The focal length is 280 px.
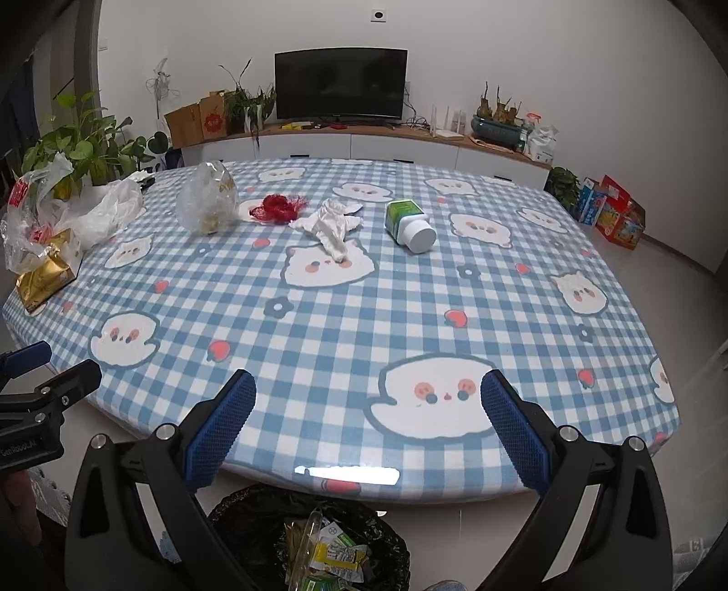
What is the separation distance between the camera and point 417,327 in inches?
10.15

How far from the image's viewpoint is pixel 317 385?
21.1cm

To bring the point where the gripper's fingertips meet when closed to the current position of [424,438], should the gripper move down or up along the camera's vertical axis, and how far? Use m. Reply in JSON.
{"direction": "down", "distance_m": 0.068}

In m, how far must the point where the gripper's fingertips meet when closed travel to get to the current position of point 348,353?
0.108

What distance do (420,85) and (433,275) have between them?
1489mm

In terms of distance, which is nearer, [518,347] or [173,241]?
[518,347]

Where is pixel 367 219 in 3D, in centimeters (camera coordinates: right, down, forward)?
(-0.5, -11.0, 39.1)

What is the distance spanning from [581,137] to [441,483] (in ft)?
6.926

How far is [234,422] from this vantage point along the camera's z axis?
86mm

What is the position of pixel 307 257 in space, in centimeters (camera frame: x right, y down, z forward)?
(-7.5, -4.6, 32.3)

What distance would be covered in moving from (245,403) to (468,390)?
0.581 ft

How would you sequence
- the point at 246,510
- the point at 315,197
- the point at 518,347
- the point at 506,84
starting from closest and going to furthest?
the point at 518,347 → the point at 246,510 → the point at 315,197 → the point at 506,84

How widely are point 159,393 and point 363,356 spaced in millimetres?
191

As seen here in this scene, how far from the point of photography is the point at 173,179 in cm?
53.7

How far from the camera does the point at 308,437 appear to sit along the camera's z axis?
18.0cm

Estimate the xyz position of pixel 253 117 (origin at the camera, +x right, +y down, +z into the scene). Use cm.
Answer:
(-66.3, -100.5, 124.6)

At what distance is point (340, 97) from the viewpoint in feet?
4.136

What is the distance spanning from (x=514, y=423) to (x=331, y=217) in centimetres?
31.6

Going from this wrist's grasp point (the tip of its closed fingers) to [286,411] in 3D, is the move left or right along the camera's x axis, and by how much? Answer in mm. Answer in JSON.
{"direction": "left", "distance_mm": 65}

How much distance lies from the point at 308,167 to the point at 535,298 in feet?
1.622

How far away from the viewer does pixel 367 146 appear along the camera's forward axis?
4.374ft

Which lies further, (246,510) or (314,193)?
(314,193)

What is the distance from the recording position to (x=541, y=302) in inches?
11.47

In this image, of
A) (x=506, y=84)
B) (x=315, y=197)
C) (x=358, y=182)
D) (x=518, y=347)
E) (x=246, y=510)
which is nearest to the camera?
(x=518, y=347)

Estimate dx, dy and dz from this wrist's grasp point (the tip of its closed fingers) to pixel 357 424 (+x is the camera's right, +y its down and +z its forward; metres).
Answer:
(-0.011, 0.057, 0.061)

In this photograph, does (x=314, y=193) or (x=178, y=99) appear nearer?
(x=314, y=193)

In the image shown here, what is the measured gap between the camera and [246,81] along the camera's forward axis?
1233 millimetres
